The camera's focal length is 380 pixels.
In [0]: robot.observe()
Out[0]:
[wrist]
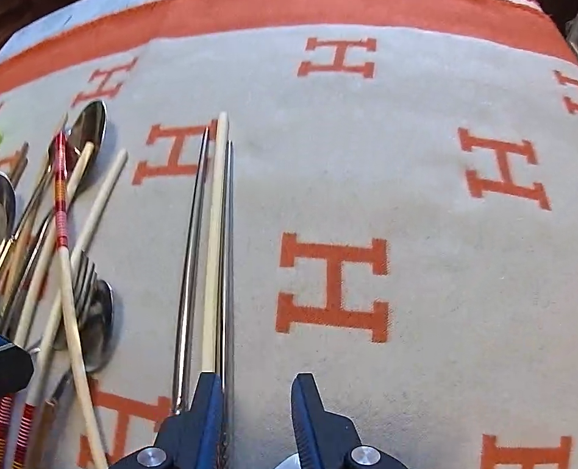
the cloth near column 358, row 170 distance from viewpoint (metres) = 0.19
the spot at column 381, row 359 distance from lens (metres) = 0.15
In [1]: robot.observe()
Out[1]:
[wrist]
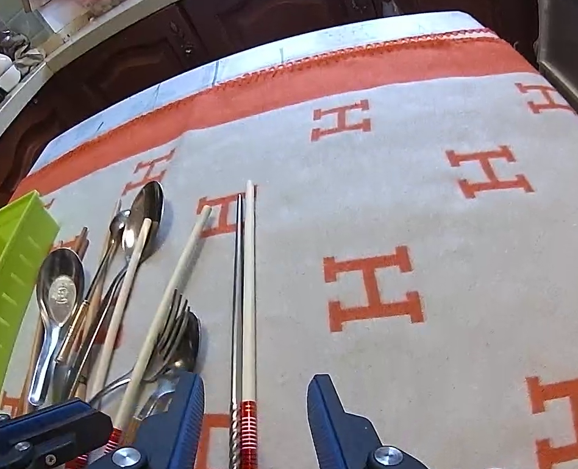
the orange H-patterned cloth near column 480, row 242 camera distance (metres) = 0.19
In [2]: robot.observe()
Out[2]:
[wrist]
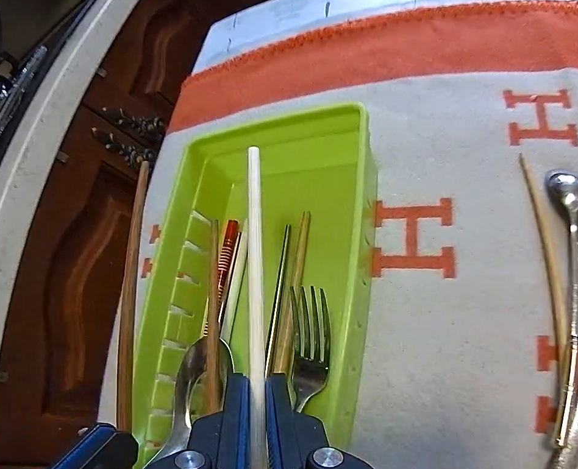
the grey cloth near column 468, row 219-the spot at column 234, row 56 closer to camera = grey cloth near column 468, row 219
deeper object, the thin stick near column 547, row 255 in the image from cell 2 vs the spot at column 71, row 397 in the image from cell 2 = spot at column 71, row 397 in the image from cell 2
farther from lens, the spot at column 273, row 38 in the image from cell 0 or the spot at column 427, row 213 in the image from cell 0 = spot at column 273, row 38 in the image from cell 0
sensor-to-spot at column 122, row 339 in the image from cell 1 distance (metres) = 0.22
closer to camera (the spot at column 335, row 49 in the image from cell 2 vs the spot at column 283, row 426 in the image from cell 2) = spot at column 283, row 426 in the image from cell 2
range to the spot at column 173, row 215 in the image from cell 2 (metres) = 0.24
